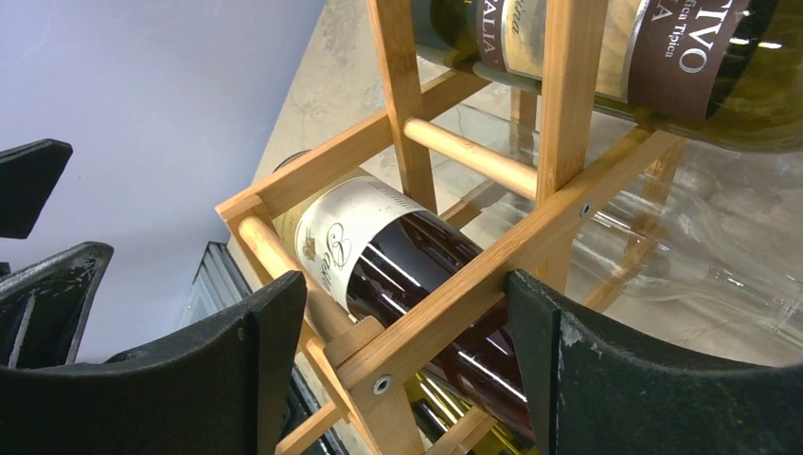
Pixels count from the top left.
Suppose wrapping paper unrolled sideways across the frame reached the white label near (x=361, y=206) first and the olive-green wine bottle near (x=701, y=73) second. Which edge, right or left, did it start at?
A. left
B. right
A

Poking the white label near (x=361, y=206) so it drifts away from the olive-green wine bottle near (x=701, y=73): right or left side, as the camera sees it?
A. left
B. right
B

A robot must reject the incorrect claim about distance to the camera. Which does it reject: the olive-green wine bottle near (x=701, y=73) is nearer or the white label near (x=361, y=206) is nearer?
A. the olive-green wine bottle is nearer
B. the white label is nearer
B

